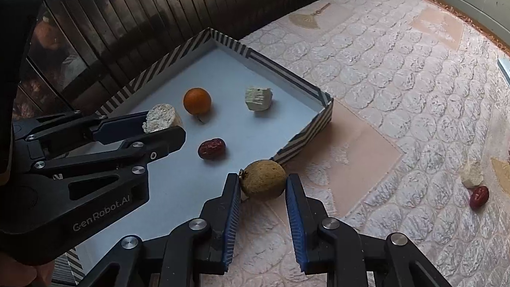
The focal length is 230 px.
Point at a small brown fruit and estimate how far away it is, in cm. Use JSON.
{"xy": [263, 178], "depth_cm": 11.4}
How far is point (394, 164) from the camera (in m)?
0.192
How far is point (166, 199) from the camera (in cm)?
21.3
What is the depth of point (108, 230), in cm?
20.0
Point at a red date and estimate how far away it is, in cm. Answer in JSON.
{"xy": [212, 148], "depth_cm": 22.1}
